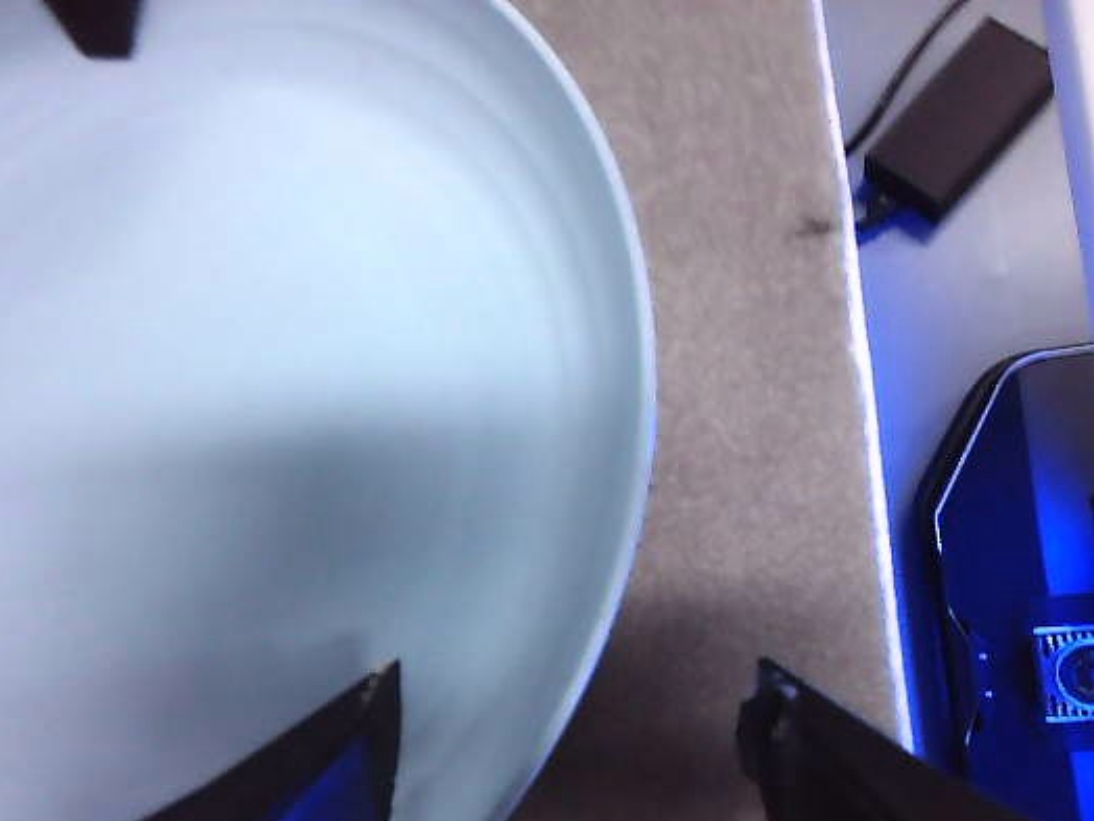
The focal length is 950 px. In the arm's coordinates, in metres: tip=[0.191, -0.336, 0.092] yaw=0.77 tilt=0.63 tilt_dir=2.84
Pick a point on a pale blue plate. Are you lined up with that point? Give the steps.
Pale blue plate: at (251, 418)
Where the gripper would land if it went straight down: (592, 693)
Error right in the picture ≈ -0.080 m
Error up in the picture ≈ 0.055 m
Picture right, in the arm's axes = (cos(yaw), sin(yaw)) = (cos(0.77), sin(0.77)) = (0.718, 0.696)
Picture up, in the arm's axes = (-sin(yaw), cos(yaw)) = (-0.696, 0.718)
Move = error right × picture right + error up × picture up = -0.080 × (0.718, 0.696) + 0.055 × (-0.696, 0.718) = (-0.096, -0.016) m
Target = tip + move = (0.191, -0.336) + (-0.096, -0.016) = (0.095, -0.352) m
Distance to move = √((-0.096)² + (-0.016)²) = 0.097 m
Lined up (within 0.02 m)? 0.097 ≥ 0.02, so no
